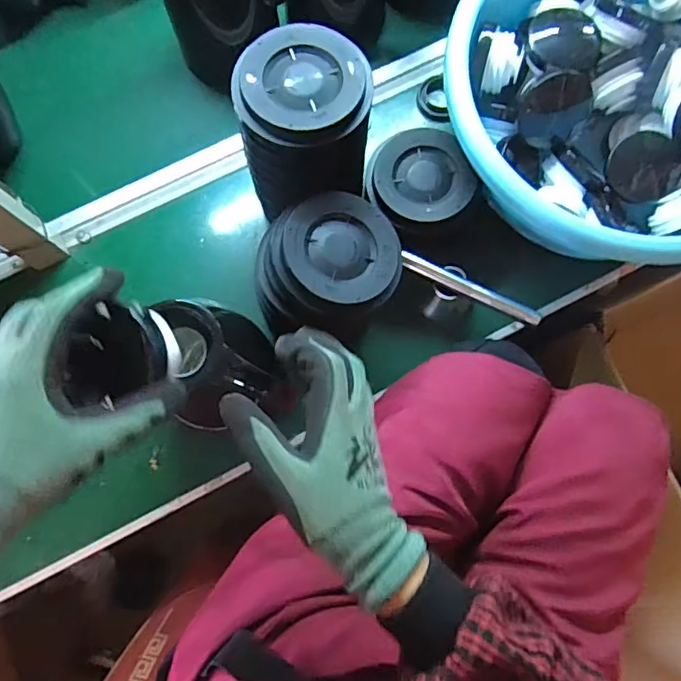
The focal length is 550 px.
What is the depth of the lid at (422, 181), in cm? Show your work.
Edges: (366, 181), (478, 181)
Real size: about 11.5 cm
Size in pixels = 478 - 366 = 112 px
Distance = focal length * real size / size in pixels = 550 * 11.5 / 112 = 56.5 cm
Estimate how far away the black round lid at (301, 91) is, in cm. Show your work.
Edges: (230, 85), (373, 85)
Real size: about 12.0 cm
Size in pixels = 373 - 230 = 143 px
Distance = focal length * real size / size in pixels = 550 * 12.0 / 143 = 46.2 cm
